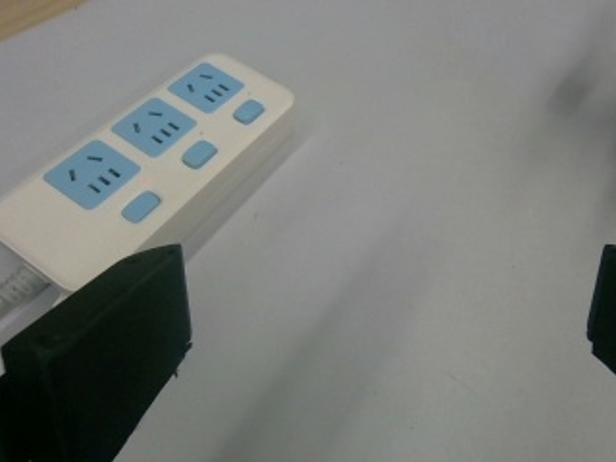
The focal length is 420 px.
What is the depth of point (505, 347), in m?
0.231
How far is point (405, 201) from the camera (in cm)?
27.1
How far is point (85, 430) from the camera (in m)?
0.059
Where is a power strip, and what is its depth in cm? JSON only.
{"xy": [149, 160], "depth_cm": 22.1}
